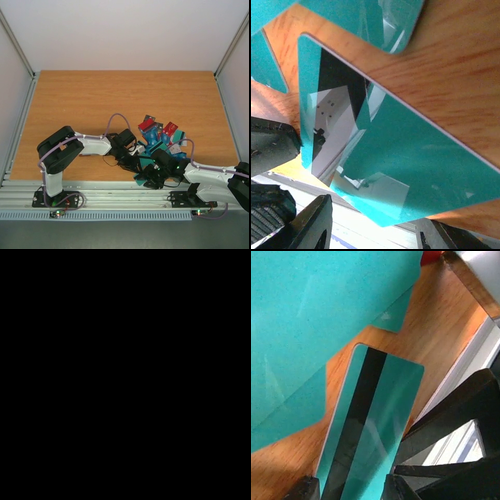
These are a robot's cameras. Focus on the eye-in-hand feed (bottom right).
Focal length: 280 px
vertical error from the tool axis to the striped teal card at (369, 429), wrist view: Up by 10mm.
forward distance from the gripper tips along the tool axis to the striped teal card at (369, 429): 23mm.
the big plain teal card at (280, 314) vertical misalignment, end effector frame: Up by 60mm.
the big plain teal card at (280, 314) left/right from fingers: Left by 16mm.
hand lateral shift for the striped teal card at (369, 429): Right by 7mm.
